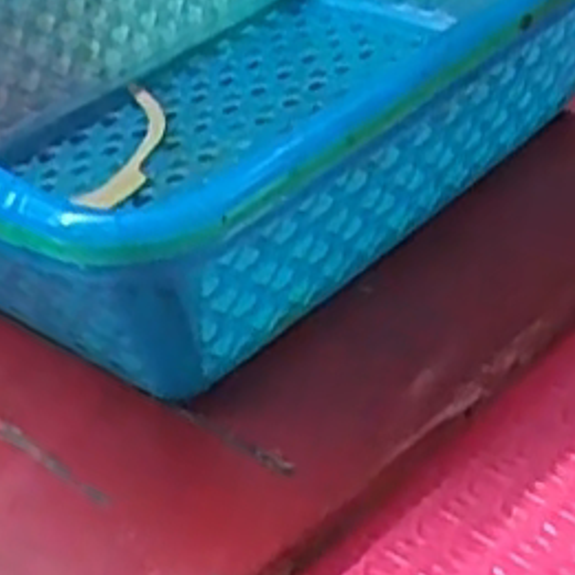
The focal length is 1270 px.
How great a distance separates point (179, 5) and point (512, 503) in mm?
379

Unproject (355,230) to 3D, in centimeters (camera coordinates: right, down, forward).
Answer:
(2.8, -2.3, 51.9)

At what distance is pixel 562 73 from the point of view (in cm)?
60.5

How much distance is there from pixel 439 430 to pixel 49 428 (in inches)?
5.94

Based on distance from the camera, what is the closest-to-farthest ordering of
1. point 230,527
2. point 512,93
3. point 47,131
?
point 230,527
point 512,93
point 47,131

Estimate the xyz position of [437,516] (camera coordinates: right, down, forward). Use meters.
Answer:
(0.054, 0.083, 0.462)

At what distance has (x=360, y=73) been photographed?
68.0 cm

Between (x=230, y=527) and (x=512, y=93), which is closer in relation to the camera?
(x=230, y=527)

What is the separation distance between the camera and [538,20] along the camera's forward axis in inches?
20.79

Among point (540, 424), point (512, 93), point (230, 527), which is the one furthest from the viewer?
point (512, 93)

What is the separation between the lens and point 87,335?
19.45 inches

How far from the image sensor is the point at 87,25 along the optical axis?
26.55 inches

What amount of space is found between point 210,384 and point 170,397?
0.053 feet

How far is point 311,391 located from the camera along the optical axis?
1.644 ft

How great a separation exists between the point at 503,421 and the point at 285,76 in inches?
10.67

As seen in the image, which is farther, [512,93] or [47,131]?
[47,131]

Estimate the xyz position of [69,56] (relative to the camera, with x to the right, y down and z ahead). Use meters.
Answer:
(-0.115, -0.122, 0.668)

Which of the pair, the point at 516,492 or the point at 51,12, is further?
the point at 51,12

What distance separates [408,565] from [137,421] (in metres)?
0.118

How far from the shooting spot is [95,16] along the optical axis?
2.226ft

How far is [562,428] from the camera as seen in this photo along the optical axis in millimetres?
493

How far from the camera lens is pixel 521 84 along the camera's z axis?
580 millimetres

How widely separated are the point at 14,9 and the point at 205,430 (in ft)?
0.891
